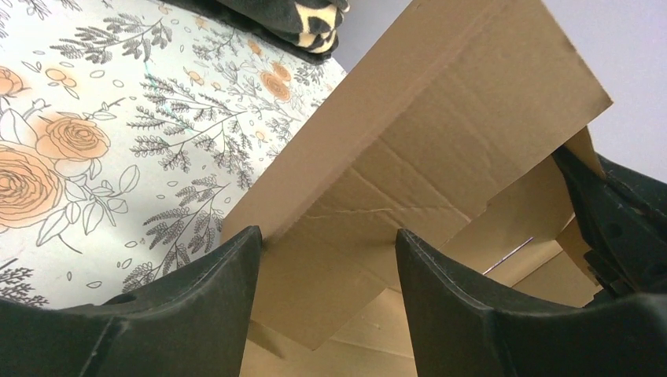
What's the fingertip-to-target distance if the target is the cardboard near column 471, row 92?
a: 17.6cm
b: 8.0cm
b
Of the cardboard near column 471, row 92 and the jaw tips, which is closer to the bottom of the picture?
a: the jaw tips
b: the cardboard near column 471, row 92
a
